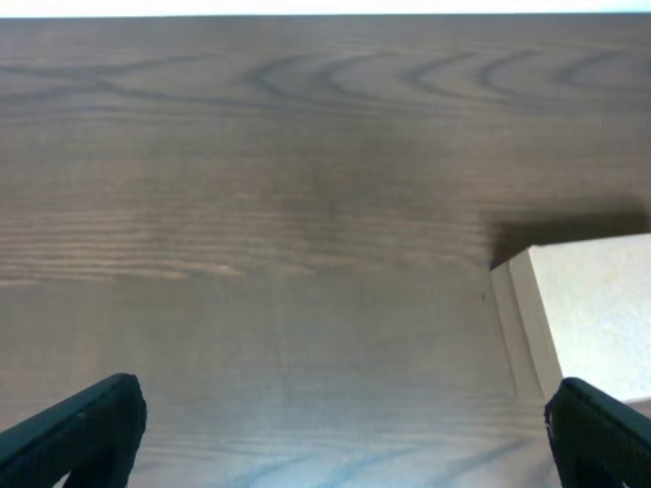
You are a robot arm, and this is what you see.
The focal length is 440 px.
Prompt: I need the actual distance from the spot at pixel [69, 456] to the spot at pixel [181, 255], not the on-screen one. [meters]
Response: 0.426 m

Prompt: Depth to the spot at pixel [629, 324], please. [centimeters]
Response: 36.1 cm

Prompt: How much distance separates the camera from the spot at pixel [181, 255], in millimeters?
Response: 488 mm

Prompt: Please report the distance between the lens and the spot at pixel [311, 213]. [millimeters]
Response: 503 mm

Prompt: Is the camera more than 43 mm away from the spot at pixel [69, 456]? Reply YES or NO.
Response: YES

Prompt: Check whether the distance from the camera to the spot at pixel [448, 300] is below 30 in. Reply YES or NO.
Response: YES

